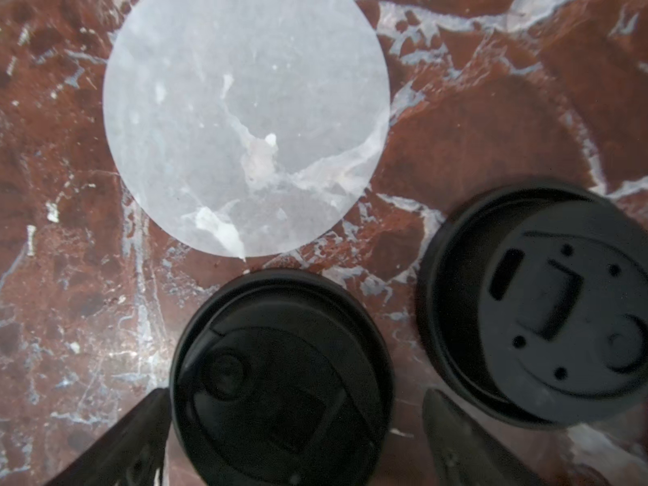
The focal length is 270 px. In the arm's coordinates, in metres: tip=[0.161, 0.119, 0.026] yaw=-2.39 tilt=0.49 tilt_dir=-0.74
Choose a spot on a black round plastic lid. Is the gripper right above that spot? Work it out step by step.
Black round plastic lid: at (280, 370)
Spot straight below the gripper: (296, 394)
Gap right in the picture ≈ -0.006 m
Gap up in the picture ≈ 0.008 m
Picture right, in the arm's axes = (cos(yaw), sin(yaw)) = (cos(-2.39), sin(-2.39)) = (-0.731, -0.683)
Picture up, in the arm's axes = (-sin(yaw), cos(yaw)) = (0.683, -0.731)
Move = gap right × picture right + gap up × picture up = -0.006 × (-0.731, -0.683) + 0.008 × (0.683, -0.731) = (0.010, -0.002) m
Goal = tip + move = (0.161, 0.119) + (0.010, -0.002) = (0.171, 0.117) m
Length of the move = √(0.010² + (-0.002)²) = 0.010 m
Lined up (within 0.02 m)? 0.010 < 0.02, so yes
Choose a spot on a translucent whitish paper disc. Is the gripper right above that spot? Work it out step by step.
Translucent whitish paper disc: at (247, 126)
Spot straight below the gripper: (296, 394)
Gap right in the picture ≈ -0.022 m
Gap up in the picture ≈ 0.098 m
Picture right, in the arm's axes = (cos(yaw), sin(yaw)) = (cos(-2.39), sin(-2.39)) = (-0.731, -0.683)
Picture up, in the arm's axes = (-sin(yaw), cos(yaw)) = (0.683, -0.731)
Move = gap right × picture right + gap up × picture up = -0.022 × (-0.731, -0.683) + 0.098 × (0.683, -0.731) = (0.083, -0.057) m
Goal = tip + move = (0.161, 0.119) + (0.083, -0.057) = (0.244, 0.062) m
Length of the move = √(0.083² + (-0.057)²) = 0.101 m
Lined up (within 0.02 m)? 0.101 ≥ 0.02, so no
